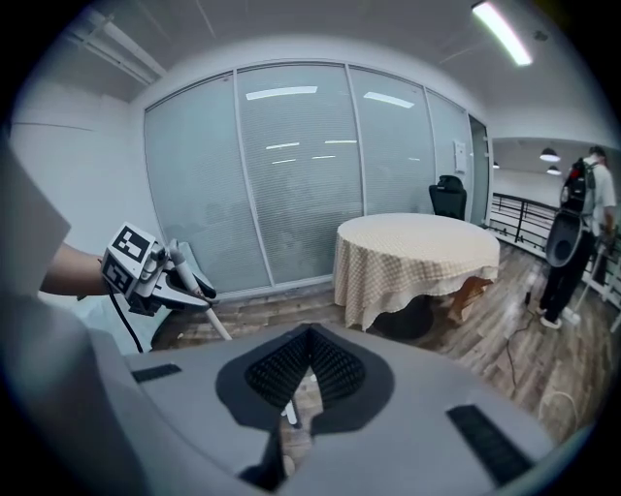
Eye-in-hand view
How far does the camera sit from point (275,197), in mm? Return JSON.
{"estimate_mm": 1273}
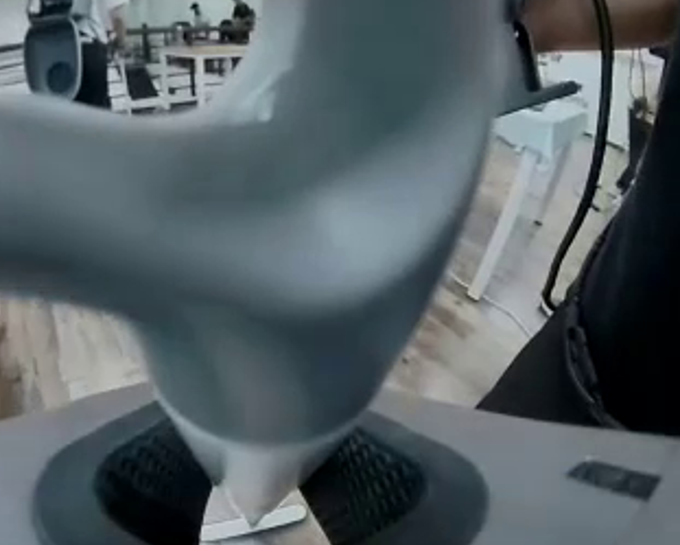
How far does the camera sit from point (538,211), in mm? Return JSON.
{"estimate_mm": 2264}
